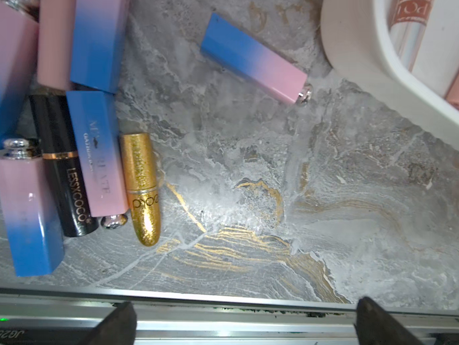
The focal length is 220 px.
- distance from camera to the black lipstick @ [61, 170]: 0.129 meters
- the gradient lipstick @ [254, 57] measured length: 0.078 meters
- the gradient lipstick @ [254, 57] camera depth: 0.138 meters
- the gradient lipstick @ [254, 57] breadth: 0.022 meters
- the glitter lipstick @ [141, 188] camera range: 0.143 meters
